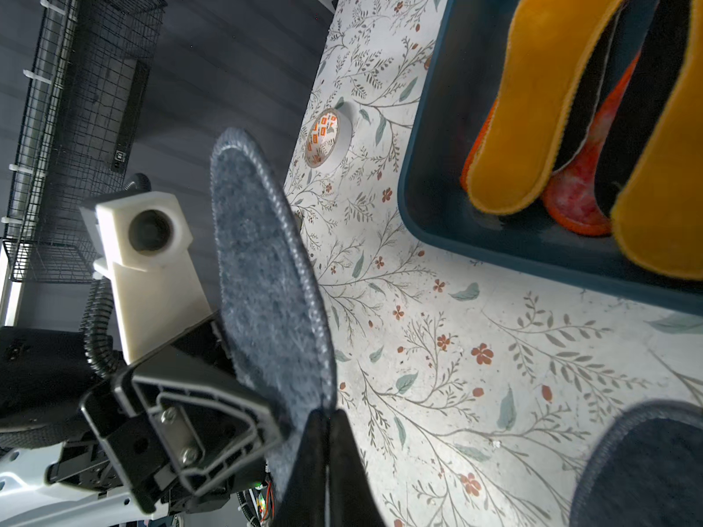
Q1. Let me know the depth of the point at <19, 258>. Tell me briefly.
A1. Measured from the camera, the point at <19, 258> is 41.9 cm away.

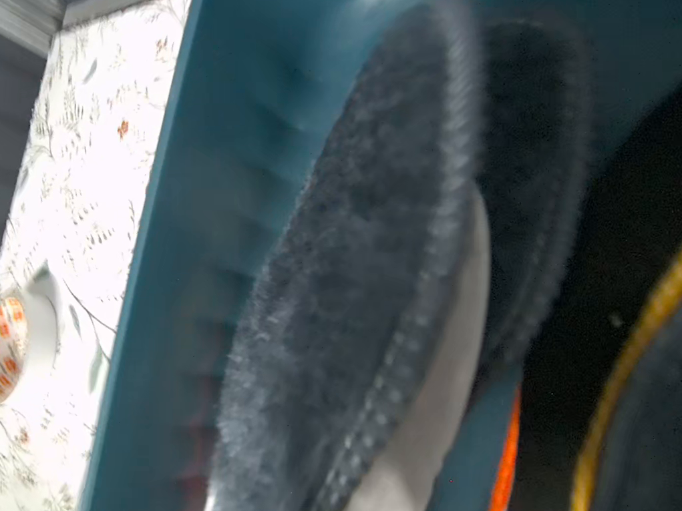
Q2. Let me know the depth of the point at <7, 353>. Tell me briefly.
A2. Measured from the camera, the point at <7, 353> is 32.1 cm away.

